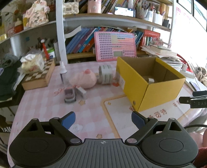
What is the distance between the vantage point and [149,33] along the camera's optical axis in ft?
2.35

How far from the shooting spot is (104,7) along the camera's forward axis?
497 mm

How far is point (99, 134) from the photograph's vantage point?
0.814 ft

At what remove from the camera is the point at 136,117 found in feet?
0.39

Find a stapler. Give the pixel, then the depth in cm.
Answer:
[69, 95], 31.8 cm

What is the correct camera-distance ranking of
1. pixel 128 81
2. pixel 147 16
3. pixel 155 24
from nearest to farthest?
pixel 128 81 < pixel 147 16 < pixel 155 24

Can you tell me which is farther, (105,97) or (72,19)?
(72,19)

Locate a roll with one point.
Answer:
(105, 74)

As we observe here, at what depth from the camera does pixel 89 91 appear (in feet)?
1.28

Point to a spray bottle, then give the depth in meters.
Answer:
[63,71], 0.366 meters

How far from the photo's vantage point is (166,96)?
318 millimetres

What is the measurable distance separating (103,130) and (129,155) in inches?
8.97

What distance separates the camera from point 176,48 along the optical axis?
109.5cm

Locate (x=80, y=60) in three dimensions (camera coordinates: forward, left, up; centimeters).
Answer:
(68.4, 17.1, 21.4)

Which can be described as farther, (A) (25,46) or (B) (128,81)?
(A) (25,46)

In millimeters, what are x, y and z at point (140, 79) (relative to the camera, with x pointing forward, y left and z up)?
(270, -108, 30)

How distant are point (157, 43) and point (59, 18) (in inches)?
32.64

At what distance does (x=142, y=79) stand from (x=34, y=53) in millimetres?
654

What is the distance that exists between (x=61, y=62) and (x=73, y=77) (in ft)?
0.25

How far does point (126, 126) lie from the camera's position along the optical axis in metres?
0.27

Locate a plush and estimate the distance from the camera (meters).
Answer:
(84, 79), 0.361 meters
